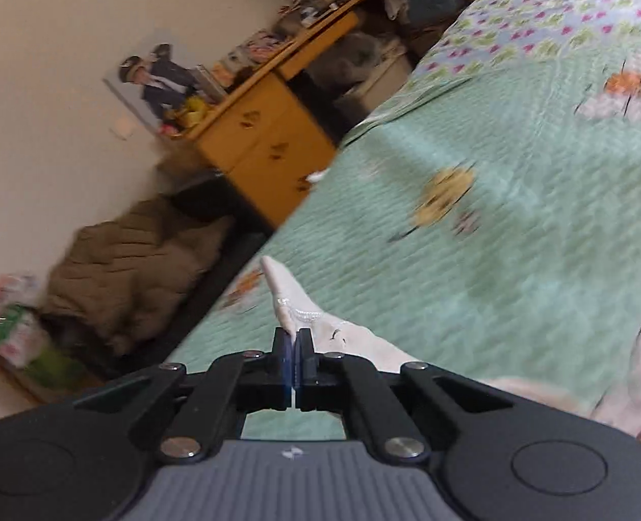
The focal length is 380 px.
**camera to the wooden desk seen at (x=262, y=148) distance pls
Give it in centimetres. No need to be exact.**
roughly 130 centimetres

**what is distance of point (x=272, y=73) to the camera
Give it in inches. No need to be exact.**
roughly 51 inches

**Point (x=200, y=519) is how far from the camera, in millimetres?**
roughly 40 millimetres

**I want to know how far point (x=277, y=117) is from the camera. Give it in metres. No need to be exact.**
roughly 1.33 metres

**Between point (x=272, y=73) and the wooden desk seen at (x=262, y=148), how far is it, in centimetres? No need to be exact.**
roughly 30 centimetres

